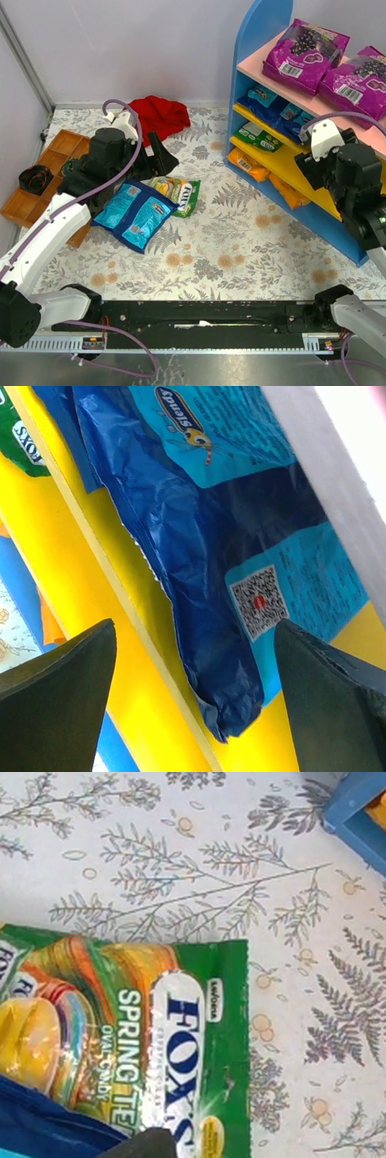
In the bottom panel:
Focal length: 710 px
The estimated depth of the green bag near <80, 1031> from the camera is 0.339m.
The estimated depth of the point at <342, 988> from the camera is 0.422m.
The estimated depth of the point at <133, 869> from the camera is 0.398m.
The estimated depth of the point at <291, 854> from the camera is 0.432m.
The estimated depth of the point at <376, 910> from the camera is 0.444m.
